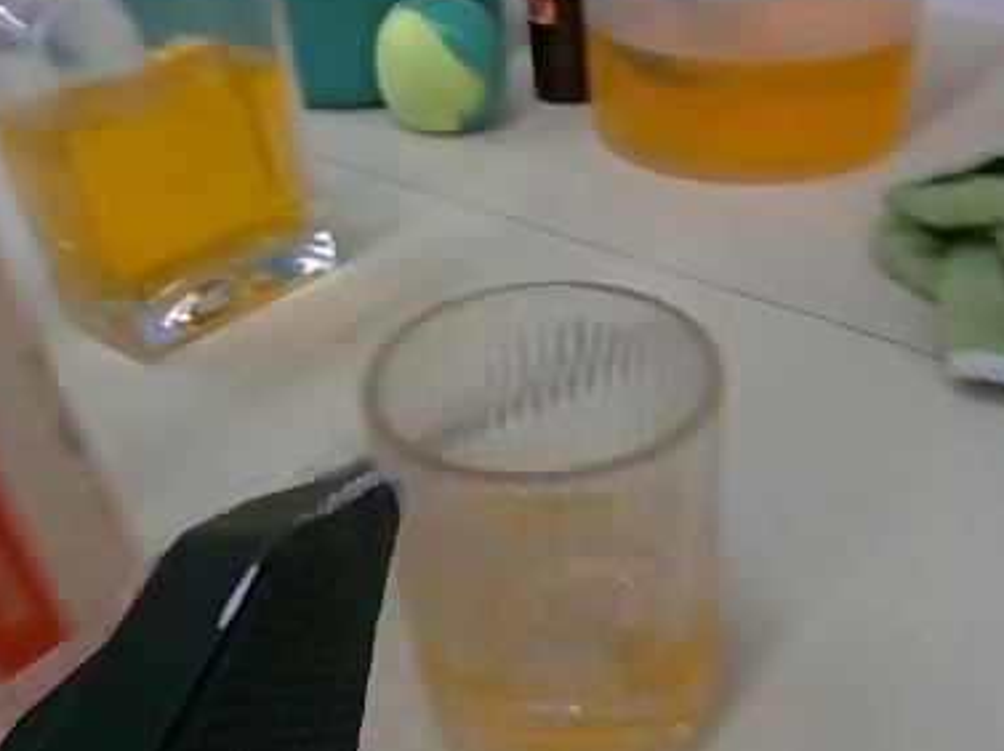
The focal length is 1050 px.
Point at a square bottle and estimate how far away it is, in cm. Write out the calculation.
Position in the image: (153, 153)
Edge pixels: (9, 170), (291, 44)
Span in pixels = √((291 − 9)² + (170 − 44)²) = 309 px
Actual span ≈ 10.4 cm
Distance = focal length × actual span / span in pixels = 1050 × 10.4 / 309 = 35.3 cm
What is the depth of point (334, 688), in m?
0.083
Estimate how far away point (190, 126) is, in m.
0.353
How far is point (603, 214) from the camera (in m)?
0.466
